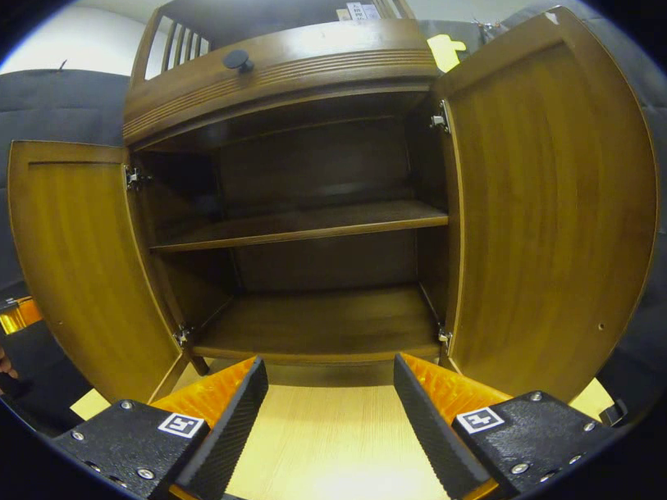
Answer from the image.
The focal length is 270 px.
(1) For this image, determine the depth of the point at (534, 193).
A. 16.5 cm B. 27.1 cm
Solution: A. 16.5 cm
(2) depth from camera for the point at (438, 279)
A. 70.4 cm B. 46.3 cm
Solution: B. 46.3 cm
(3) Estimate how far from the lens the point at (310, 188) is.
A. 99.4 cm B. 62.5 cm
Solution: B. 62.5 cm
